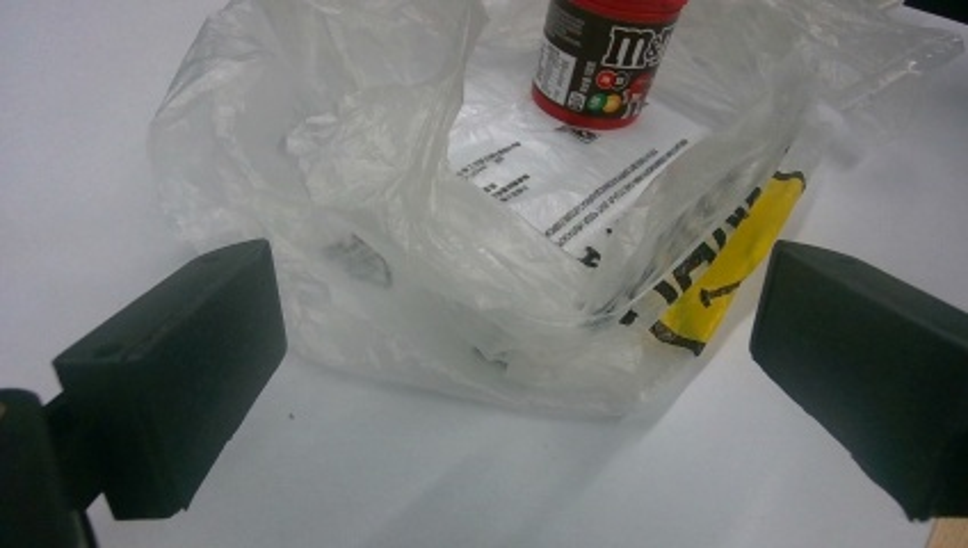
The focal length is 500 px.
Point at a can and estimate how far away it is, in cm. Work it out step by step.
Position in the image: (606, 55)
Edge pixels: (537, 65), (658, 65)
Apparent size = 658 - 537 = 121 px
Physical size ≈ 6.2 cm
Depth = focal length * physical size / apparent size = 500 * 6.2 / 121 = 25.6 cm
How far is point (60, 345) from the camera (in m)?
0.150
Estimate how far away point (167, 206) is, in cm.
16.4
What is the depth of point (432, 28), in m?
0.158
